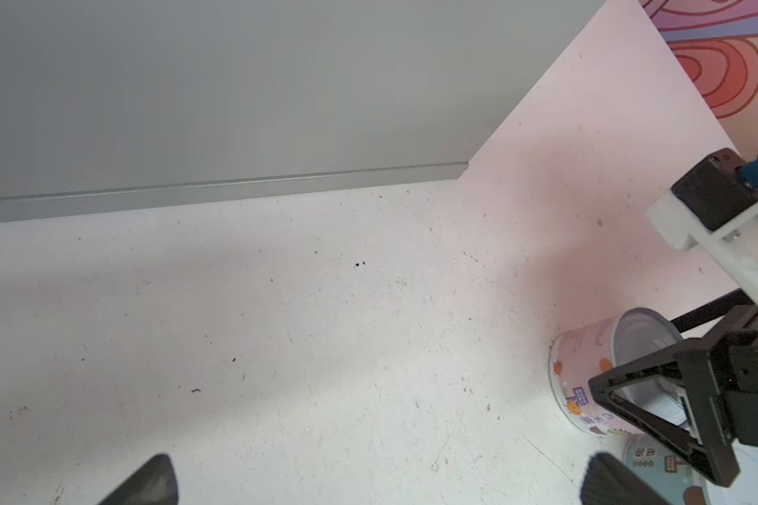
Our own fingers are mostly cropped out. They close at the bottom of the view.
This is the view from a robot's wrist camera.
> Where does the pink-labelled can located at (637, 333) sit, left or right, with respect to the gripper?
Looks like right.
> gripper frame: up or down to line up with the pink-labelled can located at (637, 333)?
It's down.
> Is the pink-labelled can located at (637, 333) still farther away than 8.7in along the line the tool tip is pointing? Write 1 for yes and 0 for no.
0
